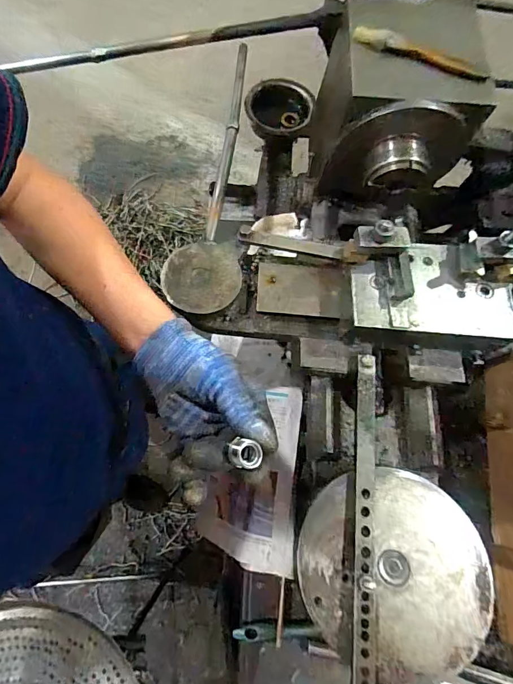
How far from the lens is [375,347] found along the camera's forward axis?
52.3cm

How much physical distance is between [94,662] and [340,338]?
21.22 inches

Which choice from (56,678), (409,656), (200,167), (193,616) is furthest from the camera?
(200,167)

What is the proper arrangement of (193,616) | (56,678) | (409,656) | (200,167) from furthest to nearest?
(200,167) → (193,616) → (56,678) → (409,656)

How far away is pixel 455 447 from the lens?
64.3cm

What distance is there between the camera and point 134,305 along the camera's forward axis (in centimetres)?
31.8

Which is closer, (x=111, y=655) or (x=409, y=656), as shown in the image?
(x=409, y=656)

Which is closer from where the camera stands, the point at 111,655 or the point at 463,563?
the point at 463,563

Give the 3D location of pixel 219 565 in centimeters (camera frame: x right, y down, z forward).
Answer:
(-12.1, 60.9, 117.1)

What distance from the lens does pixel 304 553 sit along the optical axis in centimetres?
44.8

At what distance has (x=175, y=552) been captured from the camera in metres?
1.182

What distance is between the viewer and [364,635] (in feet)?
1.380

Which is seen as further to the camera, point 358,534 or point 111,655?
point 111,655

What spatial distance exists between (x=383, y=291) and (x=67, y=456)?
38.7cm

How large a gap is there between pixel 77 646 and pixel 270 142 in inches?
33.78

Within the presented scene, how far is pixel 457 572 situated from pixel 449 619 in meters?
0.043

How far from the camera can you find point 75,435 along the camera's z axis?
40.2 cm

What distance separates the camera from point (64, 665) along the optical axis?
542mm

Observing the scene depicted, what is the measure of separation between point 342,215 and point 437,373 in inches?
10.22

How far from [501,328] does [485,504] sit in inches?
10.98

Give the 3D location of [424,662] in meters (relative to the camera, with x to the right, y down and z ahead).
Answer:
(0.152, 0.300, 0.440)

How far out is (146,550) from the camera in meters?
1.177

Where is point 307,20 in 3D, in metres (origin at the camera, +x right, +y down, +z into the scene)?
(0.072, -0.490, 0.588)
